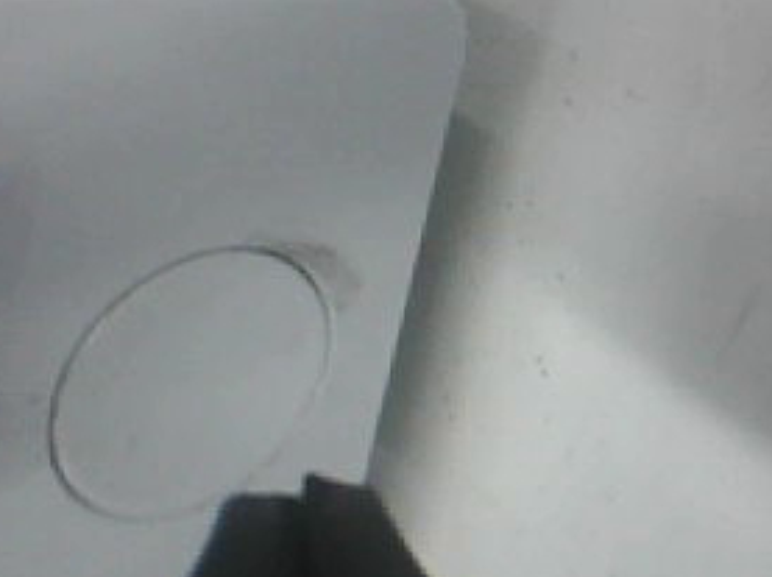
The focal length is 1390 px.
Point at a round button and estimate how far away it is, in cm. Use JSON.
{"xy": [190, 383], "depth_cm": 15.4}
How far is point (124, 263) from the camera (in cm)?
14.2
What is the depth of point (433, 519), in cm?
19.8
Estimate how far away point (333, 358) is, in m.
0.165
